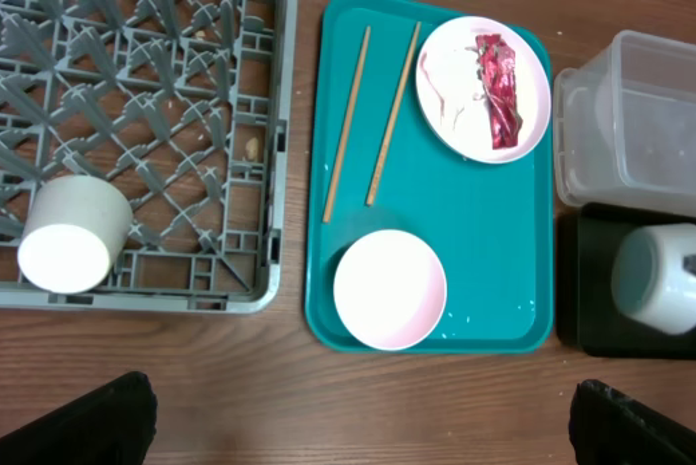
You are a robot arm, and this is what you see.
Which is nearer the gripper: the cup located at <82, 216>, or the pink bowl located at <391, 275>?
The cup

